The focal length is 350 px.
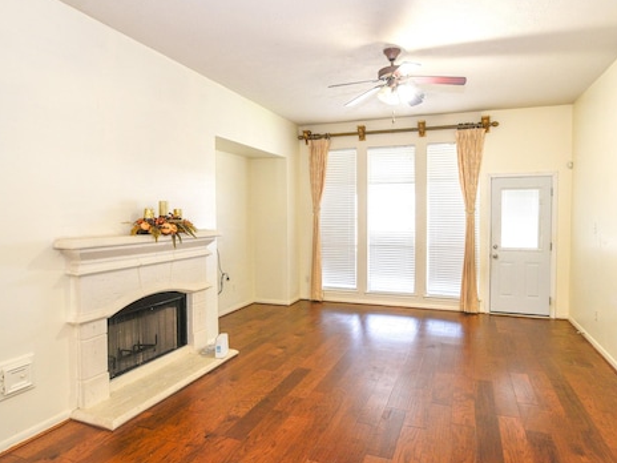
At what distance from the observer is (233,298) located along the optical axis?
5520mm

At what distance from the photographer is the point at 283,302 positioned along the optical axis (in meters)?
5.74

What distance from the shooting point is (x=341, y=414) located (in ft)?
8.41

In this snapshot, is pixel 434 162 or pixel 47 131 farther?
pixel 434 162

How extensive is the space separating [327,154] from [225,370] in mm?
3570

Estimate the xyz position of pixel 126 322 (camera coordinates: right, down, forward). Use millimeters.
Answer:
(-1512, 766, 3196)

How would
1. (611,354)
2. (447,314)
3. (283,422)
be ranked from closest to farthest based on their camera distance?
1. (283,422)
2. (611,354)
3. (447,314)

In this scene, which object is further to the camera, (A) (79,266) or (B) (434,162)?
(B) (434,162)

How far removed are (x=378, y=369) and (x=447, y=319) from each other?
6.13 ft

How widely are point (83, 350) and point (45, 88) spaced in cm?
182

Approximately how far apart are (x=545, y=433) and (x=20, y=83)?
4.07 metres

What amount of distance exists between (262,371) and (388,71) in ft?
9.75

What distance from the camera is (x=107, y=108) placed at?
2920 mm

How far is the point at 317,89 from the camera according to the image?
163 inches

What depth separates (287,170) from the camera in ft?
18.4

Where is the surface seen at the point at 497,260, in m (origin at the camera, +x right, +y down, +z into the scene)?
(2.76, 0.41, 4.80)

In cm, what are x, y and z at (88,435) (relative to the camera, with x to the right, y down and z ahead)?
(-142, 133, 252)

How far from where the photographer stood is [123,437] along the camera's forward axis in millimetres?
2472

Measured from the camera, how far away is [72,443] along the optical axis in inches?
95.9

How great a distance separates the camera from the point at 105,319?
285 centimetres

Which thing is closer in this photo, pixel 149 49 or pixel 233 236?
pixel 149 49

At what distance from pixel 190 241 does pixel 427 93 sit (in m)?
3.23

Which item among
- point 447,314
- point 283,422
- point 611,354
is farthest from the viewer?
point 447,314
